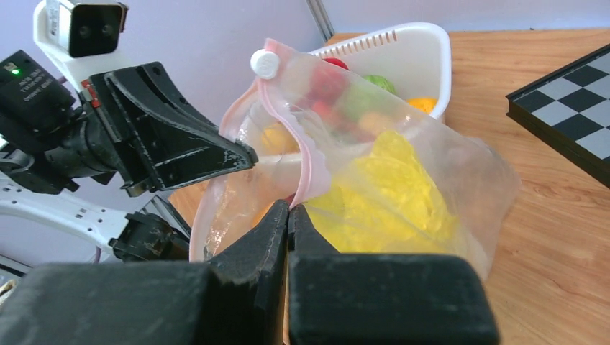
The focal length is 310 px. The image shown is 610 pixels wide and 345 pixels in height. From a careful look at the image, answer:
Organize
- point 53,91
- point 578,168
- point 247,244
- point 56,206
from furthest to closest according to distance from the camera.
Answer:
point 56,206
point 578,168
point 53,91
point 247,244

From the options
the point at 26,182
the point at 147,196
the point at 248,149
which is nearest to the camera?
the point at 248,149

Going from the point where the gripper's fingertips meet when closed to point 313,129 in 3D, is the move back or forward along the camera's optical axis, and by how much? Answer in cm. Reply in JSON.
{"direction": "forward", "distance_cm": 2.7}

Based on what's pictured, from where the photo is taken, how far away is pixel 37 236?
2.236 ft

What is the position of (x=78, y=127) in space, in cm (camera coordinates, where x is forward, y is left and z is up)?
(26.5, 19.4, 3.8)

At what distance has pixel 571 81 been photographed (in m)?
0.430

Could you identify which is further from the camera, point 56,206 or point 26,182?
point 56,206

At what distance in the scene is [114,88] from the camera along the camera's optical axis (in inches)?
8.90

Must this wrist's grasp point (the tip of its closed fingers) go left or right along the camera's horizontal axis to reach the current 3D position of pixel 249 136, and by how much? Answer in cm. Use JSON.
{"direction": "left", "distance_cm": 3.4}

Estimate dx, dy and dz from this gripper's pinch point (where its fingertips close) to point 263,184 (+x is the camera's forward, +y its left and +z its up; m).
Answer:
(0.092, 0.024, 0.007)

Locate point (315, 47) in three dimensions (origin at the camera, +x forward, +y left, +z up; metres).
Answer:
(1.004, -0.044, 0.404)

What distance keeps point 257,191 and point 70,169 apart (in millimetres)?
194

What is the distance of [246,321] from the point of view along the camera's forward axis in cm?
5.5

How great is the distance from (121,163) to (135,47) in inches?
22.66

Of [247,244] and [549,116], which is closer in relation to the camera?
[247,244]

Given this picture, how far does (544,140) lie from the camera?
42.6 cm

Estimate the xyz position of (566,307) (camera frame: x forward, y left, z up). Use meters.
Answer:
(0.309, -0.267, -0.138)

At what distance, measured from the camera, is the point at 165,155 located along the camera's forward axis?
0.822ft

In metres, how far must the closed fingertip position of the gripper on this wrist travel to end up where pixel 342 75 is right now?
0.101

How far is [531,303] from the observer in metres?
0.323

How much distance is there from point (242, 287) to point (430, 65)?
535mm

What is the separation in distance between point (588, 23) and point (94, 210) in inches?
35.02

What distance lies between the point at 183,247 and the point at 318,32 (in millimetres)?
776

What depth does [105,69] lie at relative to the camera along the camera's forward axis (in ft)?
0.792

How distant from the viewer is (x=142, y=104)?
22.7 cm

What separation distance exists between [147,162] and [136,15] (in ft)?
1.956
